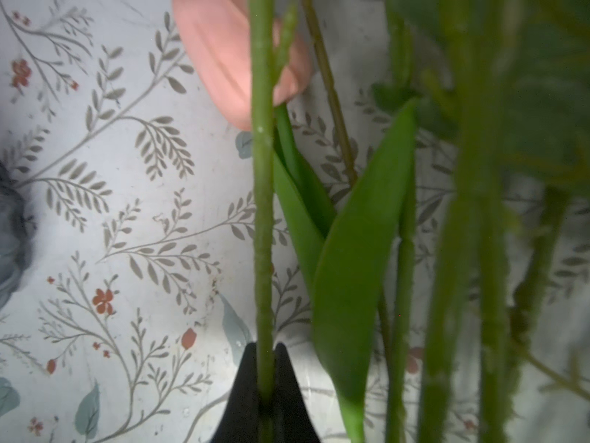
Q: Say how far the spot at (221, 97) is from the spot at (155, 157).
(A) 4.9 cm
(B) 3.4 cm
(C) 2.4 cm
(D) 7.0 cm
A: (A)
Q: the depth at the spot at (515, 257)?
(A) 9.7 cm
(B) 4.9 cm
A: (A)
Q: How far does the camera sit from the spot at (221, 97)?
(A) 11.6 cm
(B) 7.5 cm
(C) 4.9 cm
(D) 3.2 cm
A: (B)
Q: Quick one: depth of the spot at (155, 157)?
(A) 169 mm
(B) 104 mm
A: (B)
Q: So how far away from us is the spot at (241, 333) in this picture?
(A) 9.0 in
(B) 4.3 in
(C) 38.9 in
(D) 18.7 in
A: (B)
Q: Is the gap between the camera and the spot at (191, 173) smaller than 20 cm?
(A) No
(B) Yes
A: (B)
